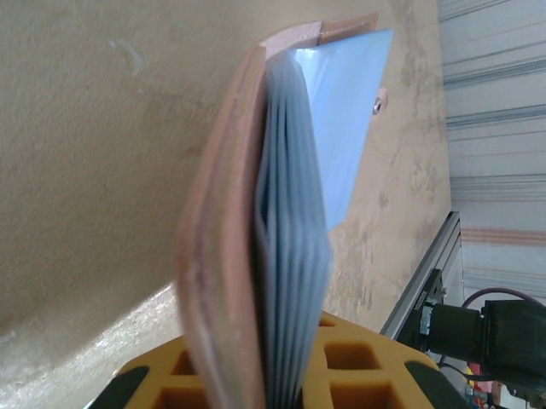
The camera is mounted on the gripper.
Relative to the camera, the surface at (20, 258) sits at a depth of 10.0 cm.
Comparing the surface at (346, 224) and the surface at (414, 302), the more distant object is the surface at (414, 302).
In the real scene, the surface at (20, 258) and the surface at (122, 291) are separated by 3.6 cm, point to point.
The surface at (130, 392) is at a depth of 5.6 cm.
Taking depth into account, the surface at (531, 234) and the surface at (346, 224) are 53.3 cm apart.
